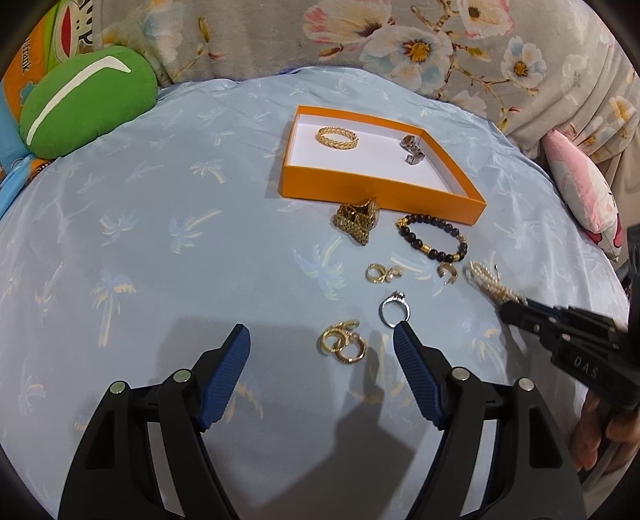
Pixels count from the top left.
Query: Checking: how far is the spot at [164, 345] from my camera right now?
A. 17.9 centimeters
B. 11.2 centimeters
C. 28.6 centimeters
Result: B
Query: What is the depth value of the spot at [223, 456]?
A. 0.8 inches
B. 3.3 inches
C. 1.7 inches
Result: B
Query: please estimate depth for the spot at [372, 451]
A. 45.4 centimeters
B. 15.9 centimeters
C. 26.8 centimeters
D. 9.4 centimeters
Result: D
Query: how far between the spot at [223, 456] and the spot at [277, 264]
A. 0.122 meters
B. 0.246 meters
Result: A
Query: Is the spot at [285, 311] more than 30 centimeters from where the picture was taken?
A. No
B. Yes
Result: A
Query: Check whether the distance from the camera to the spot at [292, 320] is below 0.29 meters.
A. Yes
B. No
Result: A
